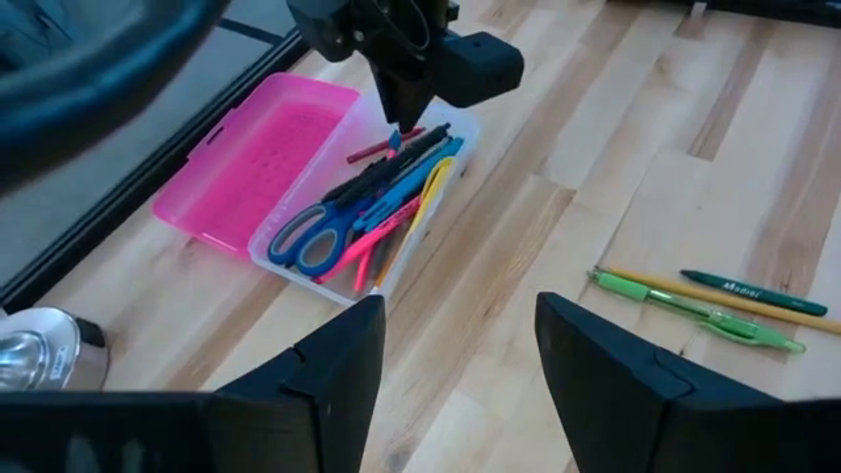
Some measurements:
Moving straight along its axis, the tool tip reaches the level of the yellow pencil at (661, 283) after 7.7 inches.
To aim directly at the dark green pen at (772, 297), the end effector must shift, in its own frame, down.
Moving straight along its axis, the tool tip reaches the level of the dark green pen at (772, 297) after 6.8 inches.
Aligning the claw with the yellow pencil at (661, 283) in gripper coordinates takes 6.7 inches to the right and 3.4 inches down.
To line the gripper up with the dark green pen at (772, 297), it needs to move 9.3 inches to the right.
